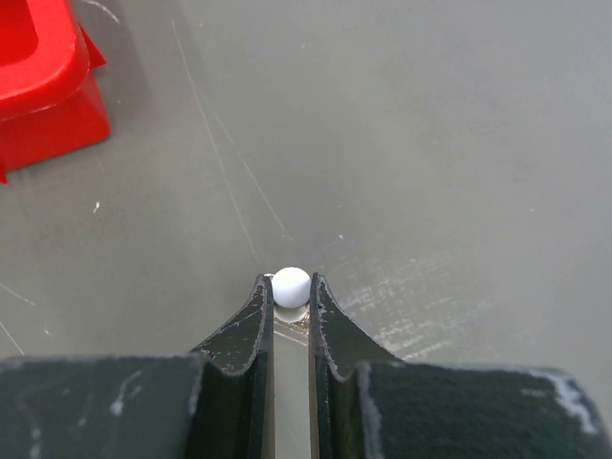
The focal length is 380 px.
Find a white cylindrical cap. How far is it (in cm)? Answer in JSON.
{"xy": [292, 281], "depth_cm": 13.6}
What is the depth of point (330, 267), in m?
0.214
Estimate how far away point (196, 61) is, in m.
0.236
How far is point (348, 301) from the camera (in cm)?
21.1
